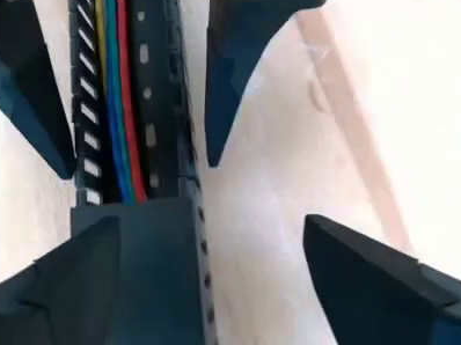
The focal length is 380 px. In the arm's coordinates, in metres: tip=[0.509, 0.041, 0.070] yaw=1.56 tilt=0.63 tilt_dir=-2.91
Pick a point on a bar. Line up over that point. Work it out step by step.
Bar: pixel (162, 301)
Going straight down, the gripper lands at: (233, 250)
Gap right in the image ≈ -0.024 m
Gap up in the image ≈ -0.021 m
Image right, in the arm's axes = (cos(yaw), sin(yaw)) = (cos(1.56), sin(1.56)) = (0.011, 1.000)
Image up, in the arm's axes = (-sin(yaw), cos(yaw)) = (-1.000, 0.011)
Move = gap right * image right + gap up * image up = -0.024 * (0.011, 1.000) + (-0.021) * (-1.000, 0.011) = (0.021, -0.024) m
Goal = tip + move = (0.509, 0.041) + (0.021, -0.024) = (0.530, 0.017) m
Distance to move = sqrt(0.021^2 + (-0.024)^2) = 0.032 m
Lined up to begin with (within 0.02 m)? 0.032 >= 0.02, so no
